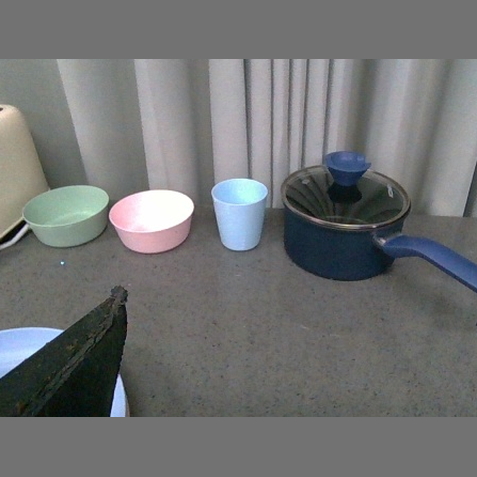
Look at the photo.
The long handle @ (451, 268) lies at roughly 0.401 m from the camera.
